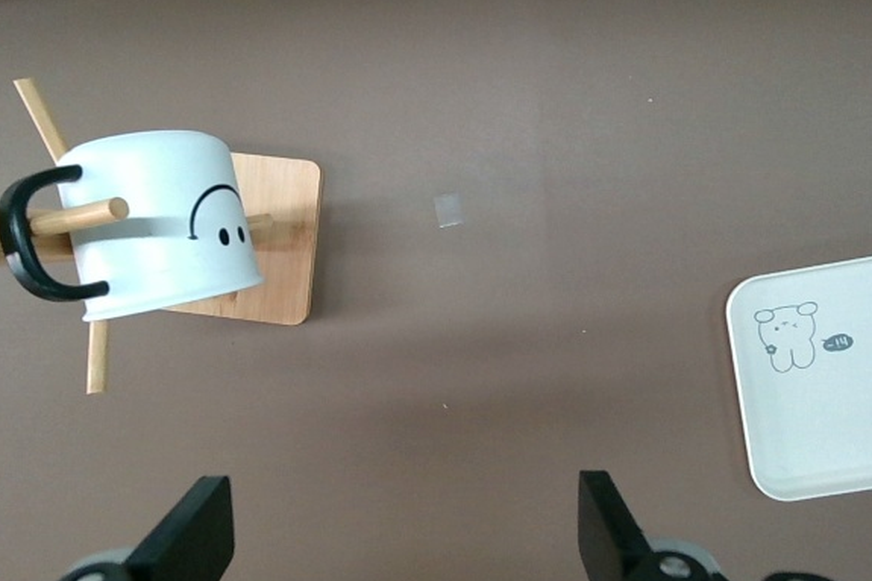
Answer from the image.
Operator: Quick one: fingertip distance to the cup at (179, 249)? Report lengths in cm.
Robot: 19.2 centimetres.
